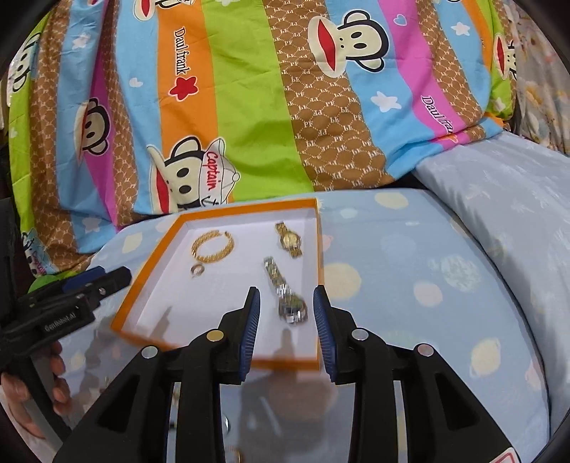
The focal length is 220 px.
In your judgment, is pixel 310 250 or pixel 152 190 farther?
pixel 152 190

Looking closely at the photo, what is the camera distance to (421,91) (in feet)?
1.154

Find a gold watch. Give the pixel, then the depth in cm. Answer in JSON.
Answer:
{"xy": [289, 239], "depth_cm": 25.8}

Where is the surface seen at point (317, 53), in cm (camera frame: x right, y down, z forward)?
(6.7, -39.9, 34.4)

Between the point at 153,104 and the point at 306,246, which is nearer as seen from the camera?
the point at 306,246

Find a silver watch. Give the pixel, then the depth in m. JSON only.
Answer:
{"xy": [286, 294], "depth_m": 0.199}

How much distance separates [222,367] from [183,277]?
0.214m

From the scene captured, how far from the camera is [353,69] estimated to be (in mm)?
357

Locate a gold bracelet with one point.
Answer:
(212, 245)

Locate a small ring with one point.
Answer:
(197, 270)

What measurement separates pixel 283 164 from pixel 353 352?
14.39 inches

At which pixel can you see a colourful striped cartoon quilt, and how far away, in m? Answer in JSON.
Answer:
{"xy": [248, 89], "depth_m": 0.373}

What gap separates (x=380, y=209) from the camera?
0.286 m

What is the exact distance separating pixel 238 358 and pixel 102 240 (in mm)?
644

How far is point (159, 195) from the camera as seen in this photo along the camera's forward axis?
16.84 inches

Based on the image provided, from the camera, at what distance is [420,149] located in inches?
12.53

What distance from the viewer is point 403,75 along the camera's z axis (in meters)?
0.347

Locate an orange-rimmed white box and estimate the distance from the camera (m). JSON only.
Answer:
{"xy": [141, 274], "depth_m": 0.223}

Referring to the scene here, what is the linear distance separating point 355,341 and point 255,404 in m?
0.115

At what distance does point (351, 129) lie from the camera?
370 millimetres

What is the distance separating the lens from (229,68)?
0.364 m

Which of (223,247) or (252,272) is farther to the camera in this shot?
(223,247)

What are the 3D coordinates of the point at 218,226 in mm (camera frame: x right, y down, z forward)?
(-101, -20, 318)
